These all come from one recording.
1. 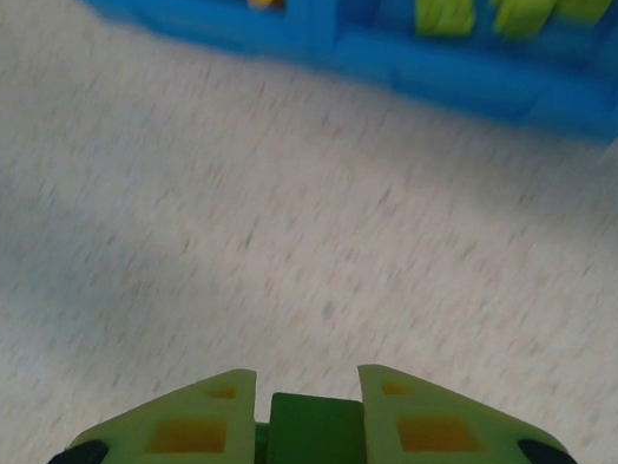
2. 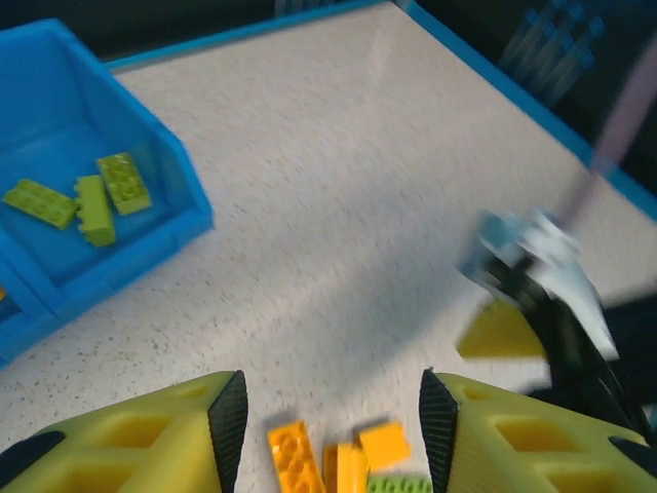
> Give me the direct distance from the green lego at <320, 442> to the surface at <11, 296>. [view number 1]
31.2 centimeters
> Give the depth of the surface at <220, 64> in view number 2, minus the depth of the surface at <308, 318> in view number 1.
30.0 centimeters
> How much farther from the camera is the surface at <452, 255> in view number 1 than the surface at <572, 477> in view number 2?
20.1 centimeters
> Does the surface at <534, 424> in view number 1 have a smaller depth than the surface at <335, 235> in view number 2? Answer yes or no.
yes
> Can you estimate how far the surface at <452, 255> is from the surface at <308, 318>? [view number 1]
8.9 centimeters
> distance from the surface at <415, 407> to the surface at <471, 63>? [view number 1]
18.5 centimeters
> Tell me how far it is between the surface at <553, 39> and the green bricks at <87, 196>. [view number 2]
70.4 centimeters
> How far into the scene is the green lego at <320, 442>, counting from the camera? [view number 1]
7.2 centimeters
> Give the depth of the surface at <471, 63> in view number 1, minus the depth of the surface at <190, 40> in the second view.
-38.6 centimeters
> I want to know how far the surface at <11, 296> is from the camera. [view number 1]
30.8 centimeters
